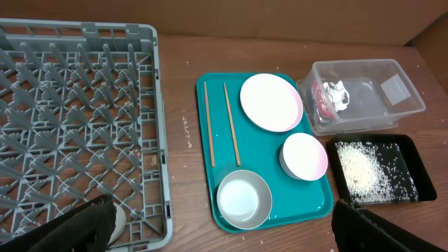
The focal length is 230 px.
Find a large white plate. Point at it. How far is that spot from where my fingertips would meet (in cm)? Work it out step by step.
Where the fingertips would meet: pixel (222, 206), depth ≈ 9.5 cm
Large white plate: pixel (269, 97), depth ≈ 65.2 cm
Ahead = object depth − fingertip depth = 65.2 − 9.5 = 55.7 cm
Right of the fingertips ≈ 13.0 cm
Down from the fingertips ≈ -11.6 cm
Total distance = √(ahead² + right² + down²) = √(55.7² + 13.0² + (-11.6)²) = 58.4 cm
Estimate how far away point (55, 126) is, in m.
0.479
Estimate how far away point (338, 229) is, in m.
0.091
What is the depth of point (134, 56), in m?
0.578
